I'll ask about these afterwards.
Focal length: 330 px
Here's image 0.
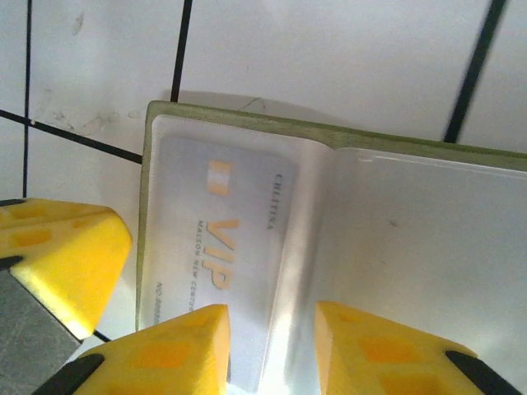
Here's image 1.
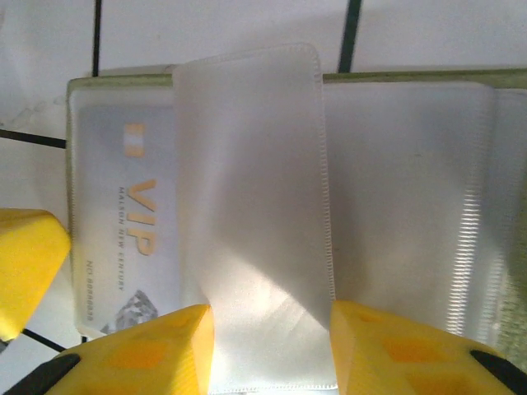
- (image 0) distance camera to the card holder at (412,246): 3 in
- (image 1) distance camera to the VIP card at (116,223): 5 in
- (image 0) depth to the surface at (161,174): 5 in
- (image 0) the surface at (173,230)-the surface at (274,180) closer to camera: The surface at (274,180)
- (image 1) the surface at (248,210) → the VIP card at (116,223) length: 2 in
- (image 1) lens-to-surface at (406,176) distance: 3 in
